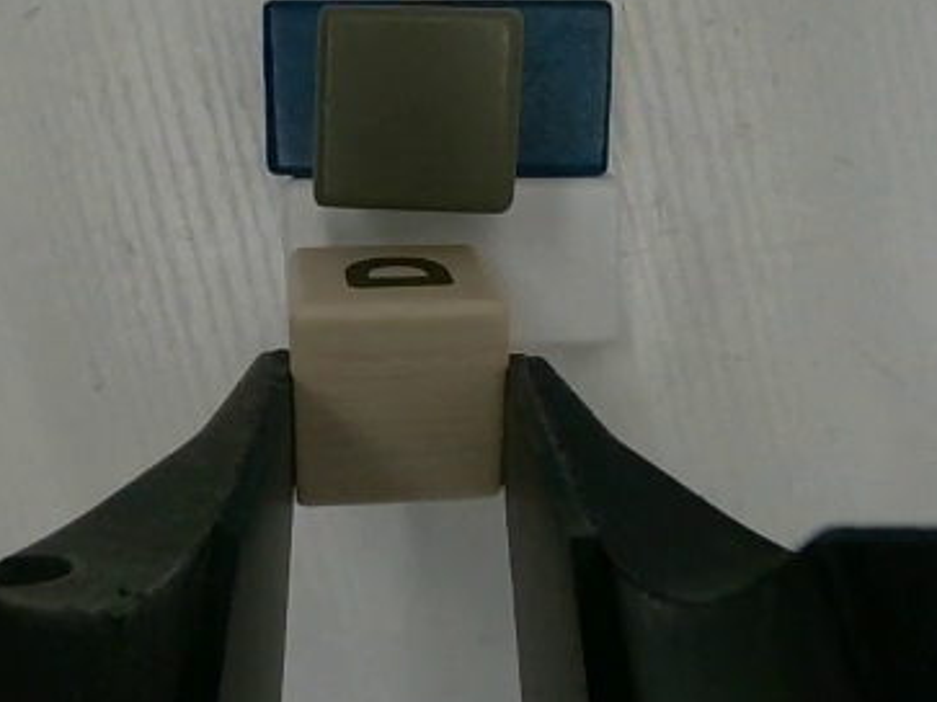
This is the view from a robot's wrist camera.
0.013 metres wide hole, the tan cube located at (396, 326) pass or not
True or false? False
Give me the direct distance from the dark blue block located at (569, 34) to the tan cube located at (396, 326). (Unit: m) 0.06 metres
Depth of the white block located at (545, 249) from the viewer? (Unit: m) 0.18 metres
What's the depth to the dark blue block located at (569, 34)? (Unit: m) 0.17 metres
